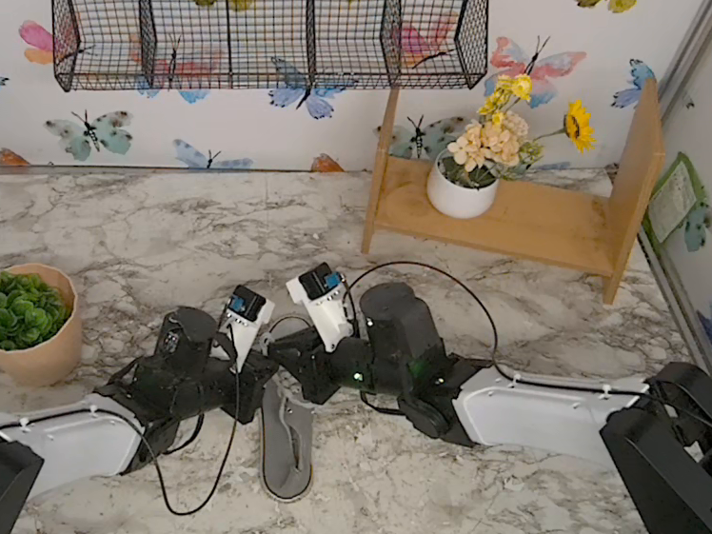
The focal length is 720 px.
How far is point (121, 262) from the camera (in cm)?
111.5
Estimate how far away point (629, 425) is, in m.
0.49
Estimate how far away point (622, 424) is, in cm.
49.9
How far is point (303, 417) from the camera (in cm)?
89.8
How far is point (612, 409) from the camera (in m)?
0.52
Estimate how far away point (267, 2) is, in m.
0.99
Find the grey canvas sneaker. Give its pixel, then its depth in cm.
(286, 426), 89.2 cm
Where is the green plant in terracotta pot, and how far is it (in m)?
(28, 315), 0.905 m
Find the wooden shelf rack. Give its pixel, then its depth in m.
(592, 224), 1.065 m
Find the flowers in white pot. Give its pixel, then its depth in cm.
(499, 145), 92.4 cm
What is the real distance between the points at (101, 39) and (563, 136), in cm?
65.3
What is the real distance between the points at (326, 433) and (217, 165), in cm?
52.6
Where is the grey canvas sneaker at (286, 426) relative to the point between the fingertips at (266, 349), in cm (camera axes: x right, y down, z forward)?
2.6, 9.8, 1.4
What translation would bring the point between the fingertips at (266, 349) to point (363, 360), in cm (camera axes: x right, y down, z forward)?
10.3, -0.5, -10.3
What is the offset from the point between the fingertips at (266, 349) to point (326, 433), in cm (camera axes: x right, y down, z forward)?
7.9, 11.8, 5.7
